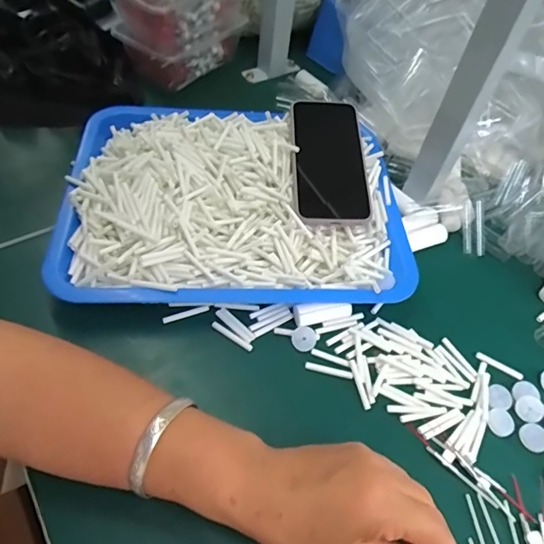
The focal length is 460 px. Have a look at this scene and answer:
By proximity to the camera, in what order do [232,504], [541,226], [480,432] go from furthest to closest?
[541,226], [480,432], [232,504]

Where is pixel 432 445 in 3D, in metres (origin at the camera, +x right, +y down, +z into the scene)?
(0.124, 0.133, 0.364)

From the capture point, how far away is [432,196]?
49.1 cm

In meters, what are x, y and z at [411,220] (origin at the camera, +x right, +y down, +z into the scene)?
(0.149, -0.055, 0.479)

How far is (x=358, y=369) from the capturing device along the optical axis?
0.393 m

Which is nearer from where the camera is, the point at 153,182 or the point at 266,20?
the point at 153,182

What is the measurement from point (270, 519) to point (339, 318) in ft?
0.615

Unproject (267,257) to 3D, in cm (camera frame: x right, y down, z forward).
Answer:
(-0.4, -1.4, 43.0)

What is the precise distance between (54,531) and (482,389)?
1.091 feet

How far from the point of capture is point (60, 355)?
312mm

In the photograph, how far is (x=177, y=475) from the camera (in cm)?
28.2

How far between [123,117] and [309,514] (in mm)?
418

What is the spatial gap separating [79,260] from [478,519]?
0.367 metres

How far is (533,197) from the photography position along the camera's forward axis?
0.509 metres

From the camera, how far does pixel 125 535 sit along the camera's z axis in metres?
0.308

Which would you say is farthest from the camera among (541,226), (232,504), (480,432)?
(541,226)

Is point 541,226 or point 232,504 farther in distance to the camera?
point 541,226

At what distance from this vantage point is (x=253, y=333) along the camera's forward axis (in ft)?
1.325

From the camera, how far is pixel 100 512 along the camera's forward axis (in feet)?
1.013

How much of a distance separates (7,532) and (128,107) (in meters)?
0.416

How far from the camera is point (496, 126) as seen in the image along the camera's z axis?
1.663 ft

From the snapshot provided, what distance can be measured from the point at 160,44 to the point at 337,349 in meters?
0.412
